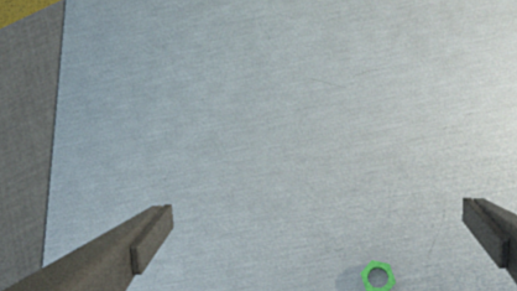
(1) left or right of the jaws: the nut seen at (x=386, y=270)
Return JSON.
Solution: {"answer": "right"}
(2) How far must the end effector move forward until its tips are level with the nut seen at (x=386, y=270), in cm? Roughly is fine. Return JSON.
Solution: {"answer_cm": 15}
